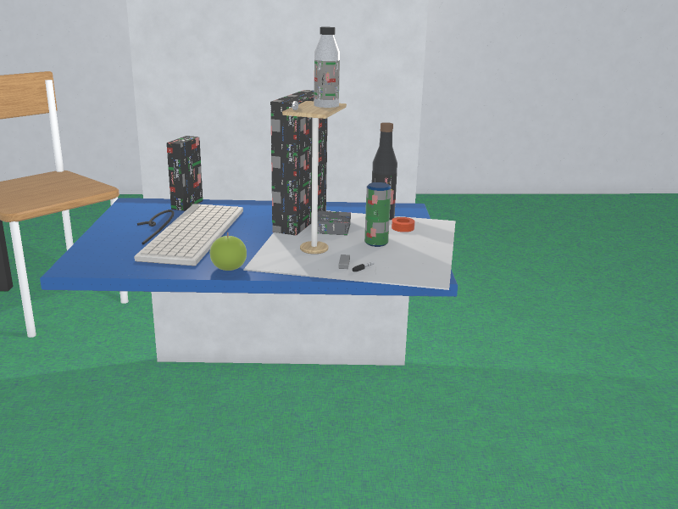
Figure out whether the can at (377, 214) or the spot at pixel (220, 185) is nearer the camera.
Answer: Looks like the can at (377, 214).
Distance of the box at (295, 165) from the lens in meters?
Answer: Estimated at 1.52 meters.
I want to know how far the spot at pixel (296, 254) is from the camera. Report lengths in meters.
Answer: Approximately 1.47 meters.
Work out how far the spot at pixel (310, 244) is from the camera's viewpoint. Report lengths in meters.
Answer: 1.50 meters from the camera.
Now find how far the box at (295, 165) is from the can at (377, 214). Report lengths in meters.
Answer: Around 0.21 meters, point to point.
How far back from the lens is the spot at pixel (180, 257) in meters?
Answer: Somewhere near 1.41 meters.
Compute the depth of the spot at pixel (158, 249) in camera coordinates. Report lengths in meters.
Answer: The depth is 1.44 meters.
